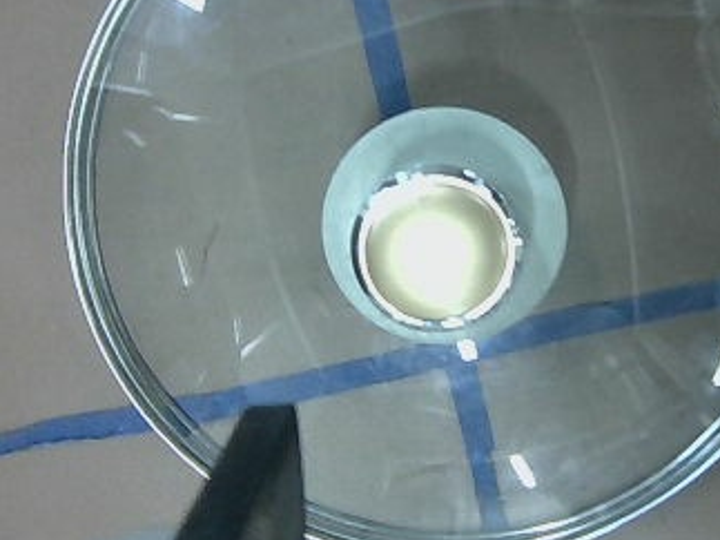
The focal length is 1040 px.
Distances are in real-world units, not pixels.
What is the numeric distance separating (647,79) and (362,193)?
0.092 metres

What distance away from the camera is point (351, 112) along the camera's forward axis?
315 mm

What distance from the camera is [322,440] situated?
0.345 meters

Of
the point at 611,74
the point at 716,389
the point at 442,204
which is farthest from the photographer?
the point at 716,389

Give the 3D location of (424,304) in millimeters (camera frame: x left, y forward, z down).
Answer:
(-16, 262, 9)

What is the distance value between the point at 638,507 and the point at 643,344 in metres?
0.054

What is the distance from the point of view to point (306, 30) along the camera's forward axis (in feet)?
1.017

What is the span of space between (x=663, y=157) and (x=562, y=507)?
0.392 ft

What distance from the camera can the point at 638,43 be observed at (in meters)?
0.298

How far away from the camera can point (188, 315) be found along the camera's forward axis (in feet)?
1.113

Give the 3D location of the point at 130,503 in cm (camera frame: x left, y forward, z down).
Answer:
(7.3, 36.0, 7.5)

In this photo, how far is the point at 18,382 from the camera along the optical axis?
13.90 inches

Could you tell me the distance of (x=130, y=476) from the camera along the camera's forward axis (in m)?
0.357

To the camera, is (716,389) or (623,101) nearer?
(623,101)

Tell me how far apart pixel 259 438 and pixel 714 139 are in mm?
211

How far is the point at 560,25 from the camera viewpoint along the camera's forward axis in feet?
0.983

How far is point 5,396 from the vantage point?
1.164ft

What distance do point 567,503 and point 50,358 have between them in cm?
17.1

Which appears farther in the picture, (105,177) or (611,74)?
(105,177)

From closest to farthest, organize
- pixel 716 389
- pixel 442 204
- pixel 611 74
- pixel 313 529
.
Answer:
pixel 442 204 < pixel 611 74 < pixel 716 389 < pixel 313 529

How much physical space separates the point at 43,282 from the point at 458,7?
154 millimetres

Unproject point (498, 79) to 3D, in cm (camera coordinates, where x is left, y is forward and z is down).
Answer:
(-4.1, 30.7, -5.7)

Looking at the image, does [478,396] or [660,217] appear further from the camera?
[478,396]
